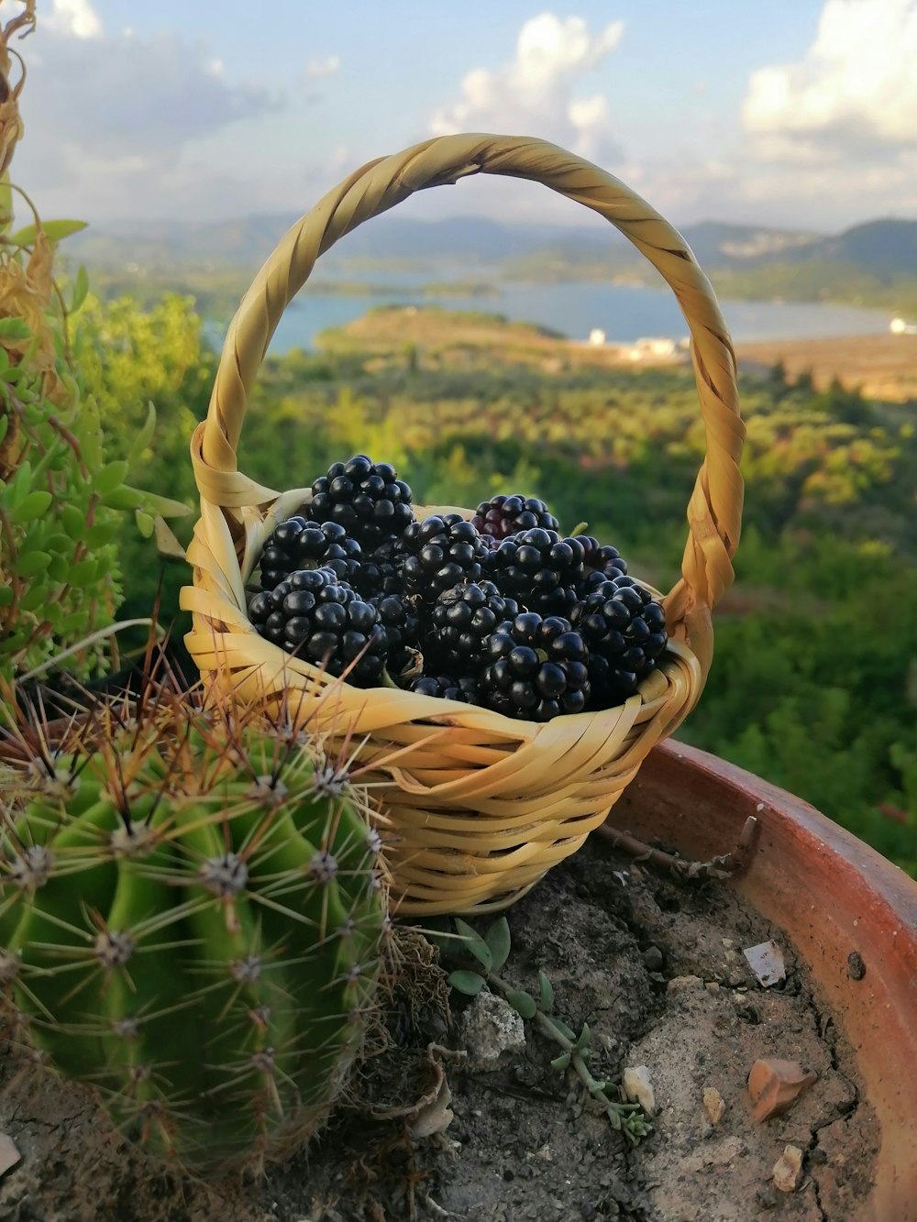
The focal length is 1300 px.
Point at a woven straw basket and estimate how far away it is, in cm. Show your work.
Position in the image: (433, 745)
Endpoints: (451, 140), (469, 910)
Size in pixels = sqrt((469 - 451)^2 + (910 - 140)^2) = 770 px
True size: about 14.5 cm
Depth = focal length * true size / size in pixels = 1300 * 14.5 / 770 = 24.5 cm
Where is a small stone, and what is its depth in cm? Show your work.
Position in the image: (491, 1033)
Endpoints: (487, 1071), (493, 994)
Size in pixels = sqrt((493 - 487)^2 + (1071 - 994)^2) = 77 px
True size: about 1.5 cm
Depth = focal length * true size / size in pixels = 1300 * 1.5 / 77 = 25.3 cm
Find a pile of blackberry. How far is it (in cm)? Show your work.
Position in the image: (454, 598)
Endpoints: (263, 554), (663, 649)
Size in pixels = sqrt((663 - 263)^2 + (649 - 554)^2) = 411 px
True size: about 8.5 cm
Depth = focal length * true size / size in pixels = 1300 * 8.5 / 411 = 26.9 cm
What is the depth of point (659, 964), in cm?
27.2
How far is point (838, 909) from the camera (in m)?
0.266
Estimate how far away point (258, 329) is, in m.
0.250
